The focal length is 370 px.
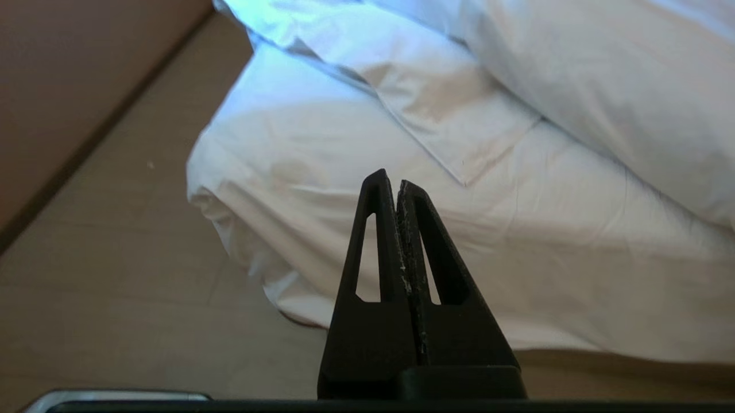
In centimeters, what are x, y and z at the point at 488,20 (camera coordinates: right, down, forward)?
(15.4, -24.5, 48.1)

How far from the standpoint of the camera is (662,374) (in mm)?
878

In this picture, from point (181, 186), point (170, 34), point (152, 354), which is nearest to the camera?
point (152, 354)

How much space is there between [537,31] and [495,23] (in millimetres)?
53

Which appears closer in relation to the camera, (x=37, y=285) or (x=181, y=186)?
(x=37, y=285)

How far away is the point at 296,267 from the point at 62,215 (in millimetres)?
950

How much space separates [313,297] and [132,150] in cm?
101.6

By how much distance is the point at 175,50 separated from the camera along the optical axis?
164.8 cm

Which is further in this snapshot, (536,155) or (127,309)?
(127,309)

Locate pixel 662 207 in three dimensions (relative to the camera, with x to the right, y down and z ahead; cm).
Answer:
(35.6, -0.1, 44.8)

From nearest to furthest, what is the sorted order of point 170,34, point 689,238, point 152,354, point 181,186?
point 689,238, point 152,354, point 181,186, point 170,34

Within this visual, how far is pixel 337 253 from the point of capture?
483 millimetres

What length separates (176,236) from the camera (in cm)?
103.4

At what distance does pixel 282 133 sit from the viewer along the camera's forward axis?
478 millimetres

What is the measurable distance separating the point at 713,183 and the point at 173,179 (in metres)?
1.250

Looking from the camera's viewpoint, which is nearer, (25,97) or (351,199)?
(351,199)

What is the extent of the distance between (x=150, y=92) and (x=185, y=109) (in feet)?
0.611

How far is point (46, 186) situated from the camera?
1067 mm

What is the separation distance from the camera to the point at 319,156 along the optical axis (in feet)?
1.533

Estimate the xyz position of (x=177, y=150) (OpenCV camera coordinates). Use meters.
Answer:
(-0.648, -0.195, 1.238)

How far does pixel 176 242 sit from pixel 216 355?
0.352 metres

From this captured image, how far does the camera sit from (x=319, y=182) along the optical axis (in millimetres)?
460

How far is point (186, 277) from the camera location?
955 mm
